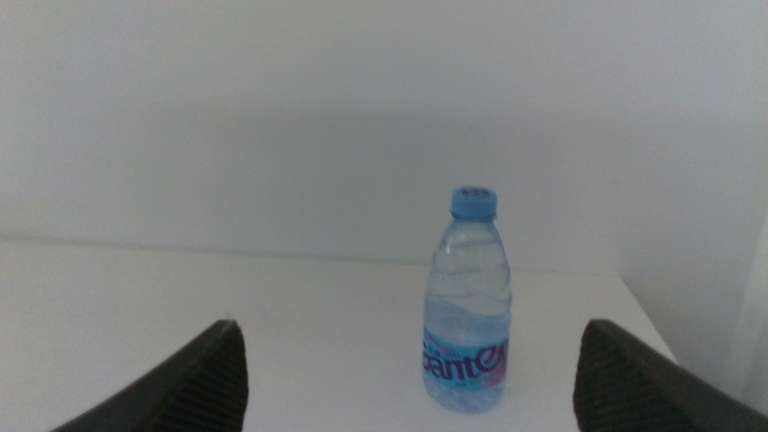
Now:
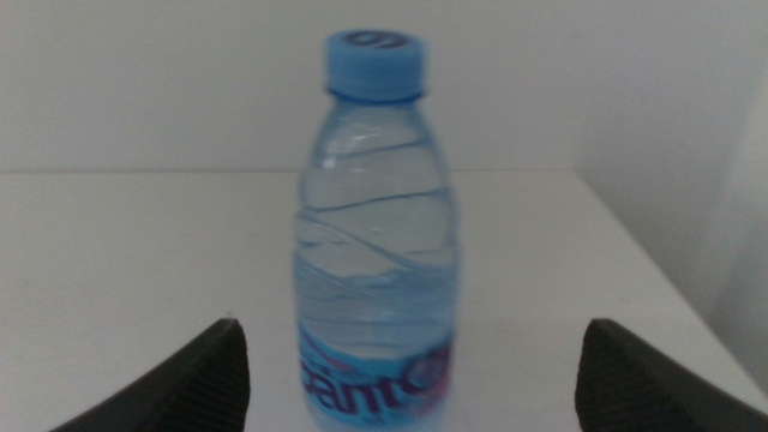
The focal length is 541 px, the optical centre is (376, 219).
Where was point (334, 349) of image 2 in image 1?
[443, 340]
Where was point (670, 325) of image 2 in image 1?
hidden
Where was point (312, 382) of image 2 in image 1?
[429, 362]
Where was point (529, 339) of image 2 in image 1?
[562, 371]
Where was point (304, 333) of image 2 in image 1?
[427, 333]
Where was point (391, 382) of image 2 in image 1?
[471, 360]
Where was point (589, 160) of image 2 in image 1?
[629, 268]
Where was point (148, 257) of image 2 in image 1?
[325, 305]
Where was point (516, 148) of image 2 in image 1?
[572, 255]
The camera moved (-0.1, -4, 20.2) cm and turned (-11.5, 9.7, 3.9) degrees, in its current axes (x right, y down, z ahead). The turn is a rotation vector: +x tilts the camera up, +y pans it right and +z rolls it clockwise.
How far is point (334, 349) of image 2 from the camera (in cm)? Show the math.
Match in image 1: (443, 340)
Lens distortion: small
Corrected for the turn = (443, 340) rotated by (11.5, -9.7, -3.9) degrees = (355, 227)
Parallax in y = 227 − 349 = -122 px
Pixels from centre = 227 − 219 = 8 px
Depth = (focal length × move down − pixels from centre × move ahead) / parallax = (541 × (-4) − 8 × 20.2) / (-122) = (-2164 − 161.6) / (-122) = -2325.6 / (-122) = 19.1 cm
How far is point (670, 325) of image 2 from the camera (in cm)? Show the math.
Match in image 1: hidden, so can't triangulate
Estimated depth ≈ 30.4 cm
